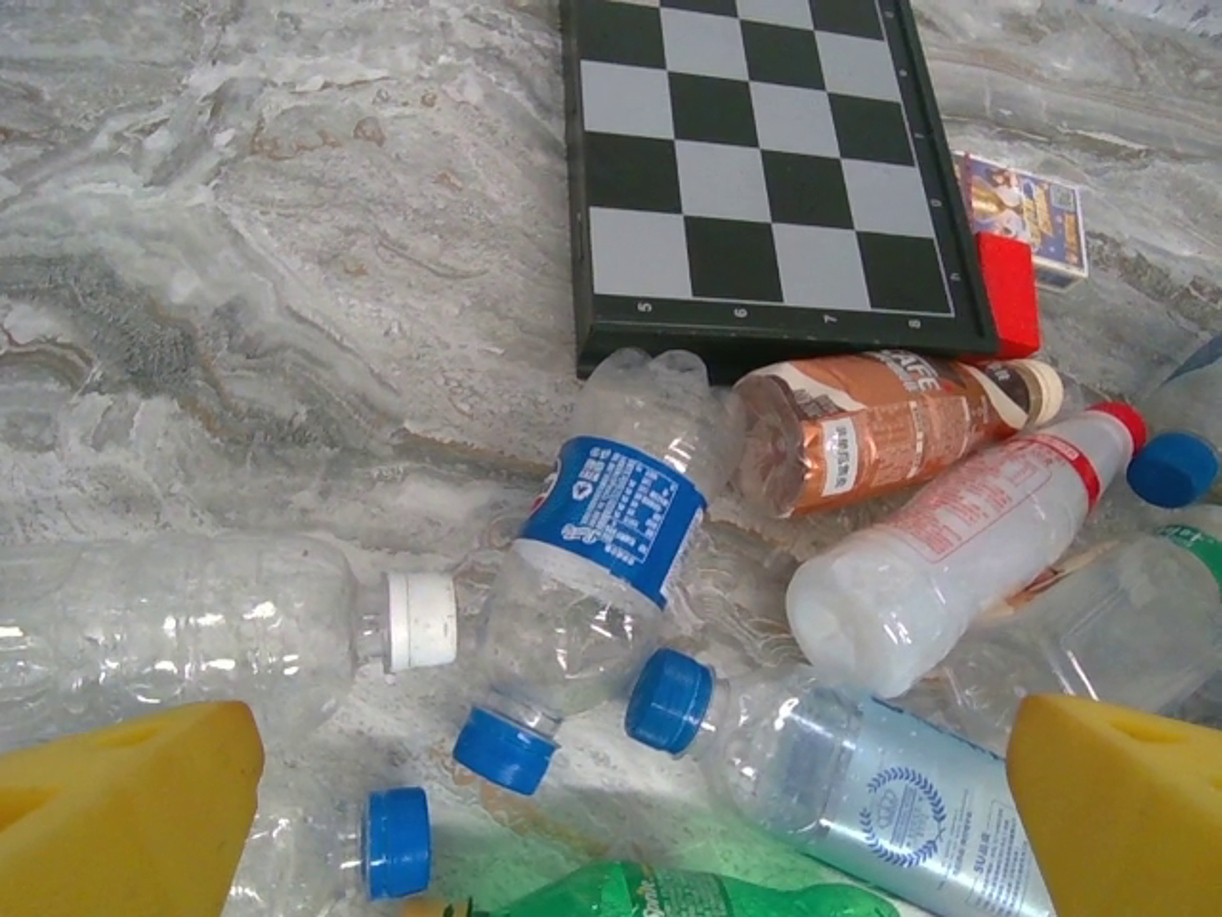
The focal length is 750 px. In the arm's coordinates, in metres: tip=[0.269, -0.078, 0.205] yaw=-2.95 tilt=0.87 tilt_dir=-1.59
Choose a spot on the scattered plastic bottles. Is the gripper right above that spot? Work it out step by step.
Scattered plastic bottles: pixel (611, 554)
Going straight down, the gripper lands at: (513, 758)
Gap right in the image ≈ 0.026 m
Gap up in the image ≈ 0.060 m
Image right, in the arm's axes = (cos(yaw), sin(yaw)) = (cos(-2.95), sin(-2.95)) = (-0.982, -0.190)
Image up, in the arm's axes = (-sin(yaw), cos(yaw)) = (0.190, -0.982)
Move = gap right × image right + gap up × image up = 0.026 × (-0.982, -0.190) + 0.060 × (0.190, -0.982) = (-0.014, -0.064) m
New position = tip + move = (0.269, -0.078) + (-0.014, -0.064) = (0.255, -0.142) m
Length of the move = √((-0.014)² + (-0.064)²) = 0.066 m
Lined up (within 0.02 m)? 0.066 ≥ 0.02, so no
